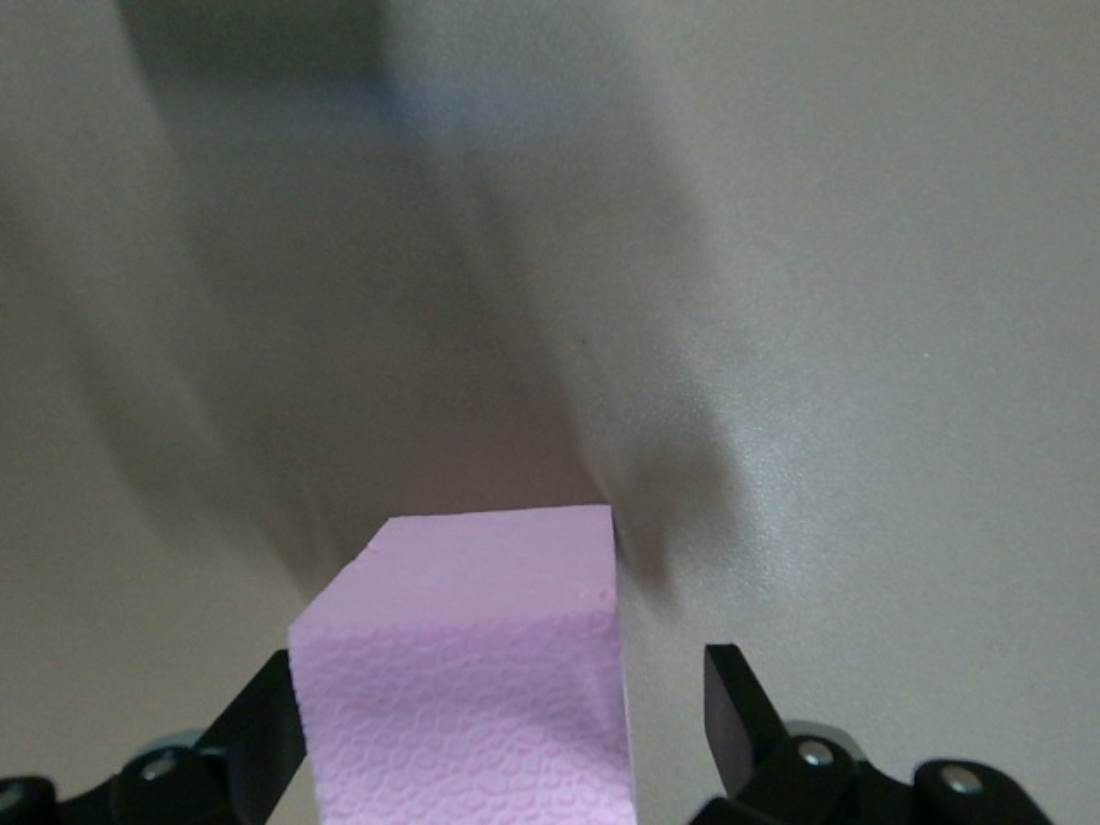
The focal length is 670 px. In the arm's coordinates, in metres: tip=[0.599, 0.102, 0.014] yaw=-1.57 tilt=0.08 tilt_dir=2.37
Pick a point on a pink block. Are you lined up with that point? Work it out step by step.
Pink block: pixel (473, 671)
Going straight down, the gripper lands at: (510, 657)
Gap right in the image ≈ 0.000 m
Gap up in the image ≈ 0.024 m, after correcting for the viewing angle (in raw pixels, the point is below the landing spot)
Image right, in the arm's axes = (cos(yaw), sin(yaw)) = (cos(-1.57), sin(-1.57)) = (0.001, -1.000)
Image up, in the arm's axes = (-sin(yaw), cos(yaw)) = (1.000, 0.001)
Move = gap right · image right + gap up · image up = 0.000 · (0.001, -1.000) + 0.024 · (1.000, 0.001) = (0.024, 0.000) m
New position = tip + move = (0.599, 0.102) + (0.024, 0.000) = (0.623, 0.102) m
Length of the move = √(0.024² + 0.000²) = 0.024 m
Lined up (within 0.02 m)? 0.024 ≥ 0.02, so no
